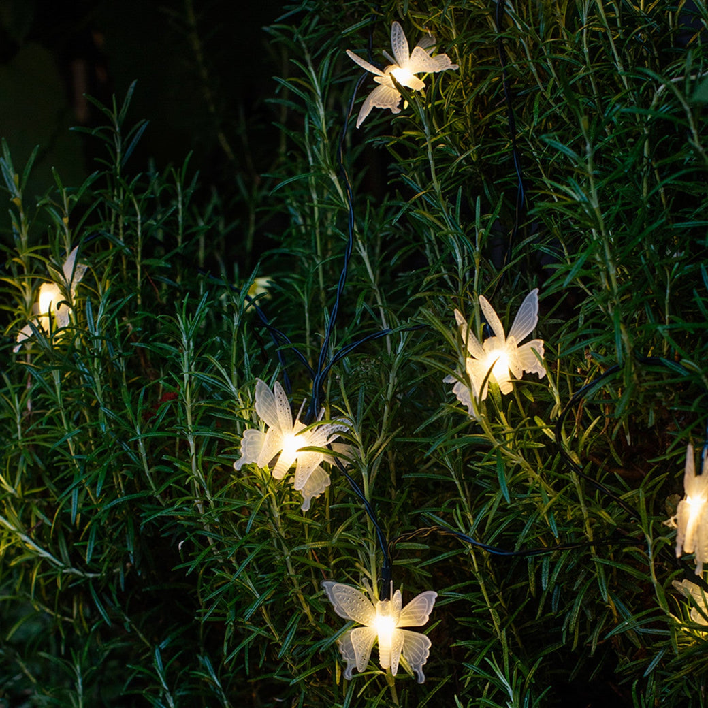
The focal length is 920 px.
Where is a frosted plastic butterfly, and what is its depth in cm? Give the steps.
Position in the image: (499, 351)
Edges: (461, 402), (537, 288)
Size in the image = √((537 - 461)² + (402 - 288)²) = 137 px
True size ≈ 9.4 cm
Depth = focal length × true size / size in the image = 920 × 9.4 / 137 = 63.1 cm
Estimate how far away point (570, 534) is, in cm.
64.0
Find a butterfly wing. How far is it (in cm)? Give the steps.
Position in the image: (525, 317)
Edges: (517, 340), (536, 287)
Size in the image = √((536 - 517)² + (340 - 287)²) = 56 px
True size ≈ 3.9 cm
Depth = focal length × true size / size in the image = 920 × 3.9 / 56 = 64.1 cm
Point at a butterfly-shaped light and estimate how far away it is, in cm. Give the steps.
Position in the image: (287, 444)
Edges: (256, 380), (323, 491)
Size in the image = √((323 - 256)² + (491 - 380)²) = 130 px
True size ≈ 9.1 cm
Depth = focal length × true size / size in the image = 920 × 9.1 / 130 = 64.4 cm
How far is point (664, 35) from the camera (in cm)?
69.2
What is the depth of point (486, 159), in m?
0.749
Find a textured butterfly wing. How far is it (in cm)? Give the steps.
Position in the image: (350, 602)
Edges: (322, 582), (375, 621)
Size in the image = √((375 - 322)² + (621 - 582)²) = 66 px
True size ≈ 4.4 cm
Depth = focal length × true size / size in the image = 920 × 4.4 / 66 = 61.3 cm
